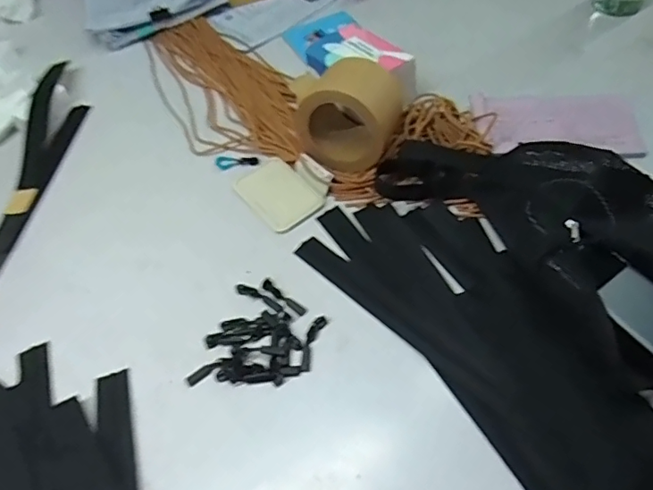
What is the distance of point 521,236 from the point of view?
505mm

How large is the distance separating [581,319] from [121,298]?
450 mm

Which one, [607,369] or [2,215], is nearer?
[607,369]

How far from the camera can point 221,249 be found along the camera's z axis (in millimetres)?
582

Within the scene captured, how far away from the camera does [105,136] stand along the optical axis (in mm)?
723

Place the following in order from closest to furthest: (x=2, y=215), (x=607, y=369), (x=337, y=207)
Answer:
(x=607, y=369), (x=337, y=207), (x=2, y=215)

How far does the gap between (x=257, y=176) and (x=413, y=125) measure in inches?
7.66

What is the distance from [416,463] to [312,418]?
3.79 inches

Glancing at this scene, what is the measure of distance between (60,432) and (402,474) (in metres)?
0.29

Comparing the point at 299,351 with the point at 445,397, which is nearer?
the point at 445,397

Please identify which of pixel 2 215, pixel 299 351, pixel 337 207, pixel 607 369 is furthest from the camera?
pixel 2 215

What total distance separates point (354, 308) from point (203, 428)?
0.17 m

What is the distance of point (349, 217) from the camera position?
1.918ft

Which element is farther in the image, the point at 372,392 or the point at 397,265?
the point at 397,265

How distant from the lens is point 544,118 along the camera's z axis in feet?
2.00

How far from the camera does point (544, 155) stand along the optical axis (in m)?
0.53

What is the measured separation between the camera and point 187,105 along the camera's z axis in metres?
0.74

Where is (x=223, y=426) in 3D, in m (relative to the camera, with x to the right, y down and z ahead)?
(-0.089, 0.158, 0.464)

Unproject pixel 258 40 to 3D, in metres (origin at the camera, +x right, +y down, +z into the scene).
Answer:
(-0.104, -0.315, 0.821)

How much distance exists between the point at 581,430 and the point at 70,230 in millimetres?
567

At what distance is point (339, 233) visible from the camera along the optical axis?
1.886ft

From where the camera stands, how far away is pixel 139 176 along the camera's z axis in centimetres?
66.5

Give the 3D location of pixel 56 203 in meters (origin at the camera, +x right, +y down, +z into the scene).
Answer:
(-0.321, -0.050, 0.654)
